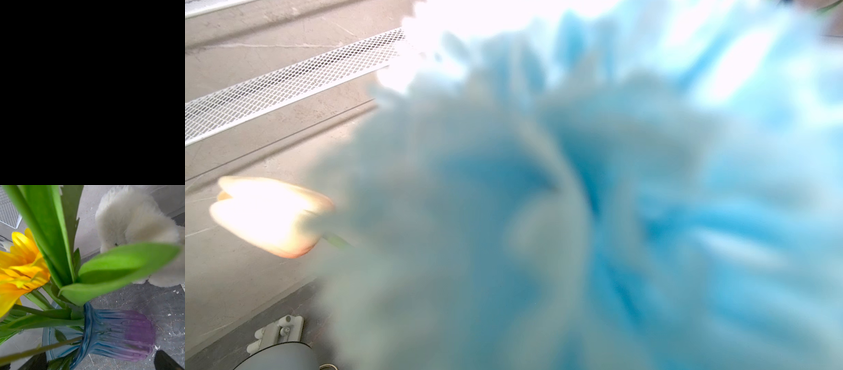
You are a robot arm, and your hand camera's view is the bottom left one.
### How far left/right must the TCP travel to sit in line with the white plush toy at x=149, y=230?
Right 5.6cm

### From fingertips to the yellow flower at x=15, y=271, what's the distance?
About 8.7cm

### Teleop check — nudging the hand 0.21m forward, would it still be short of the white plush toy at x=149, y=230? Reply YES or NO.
NO

